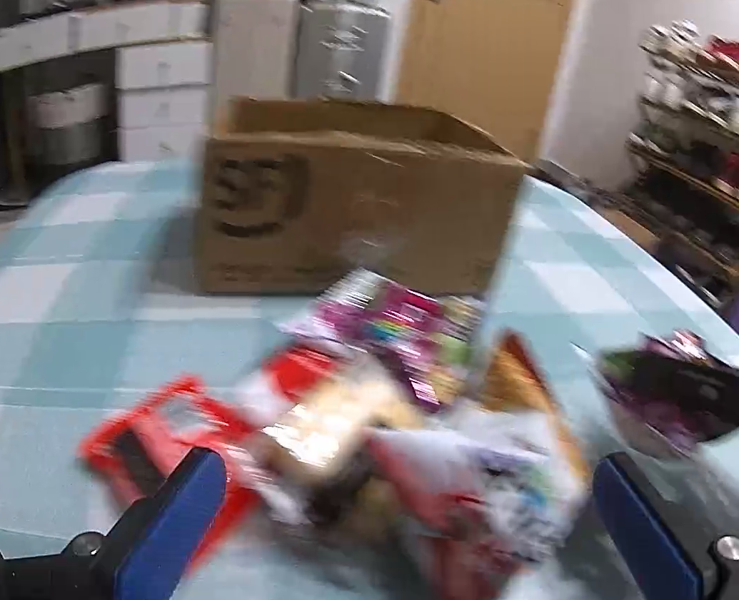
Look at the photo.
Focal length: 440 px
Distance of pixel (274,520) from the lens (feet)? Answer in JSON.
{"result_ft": 0.6}
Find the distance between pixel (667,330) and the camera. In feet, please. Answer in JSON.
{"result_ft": 1.2}
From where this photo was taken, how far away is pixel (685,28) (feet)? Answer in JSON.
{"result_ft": 4.4}
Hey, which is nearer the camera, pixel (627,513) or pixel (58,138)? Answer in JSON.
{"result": "pixel (627,513)"}
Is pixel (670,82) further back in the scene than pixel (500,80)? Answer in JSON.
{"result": false}
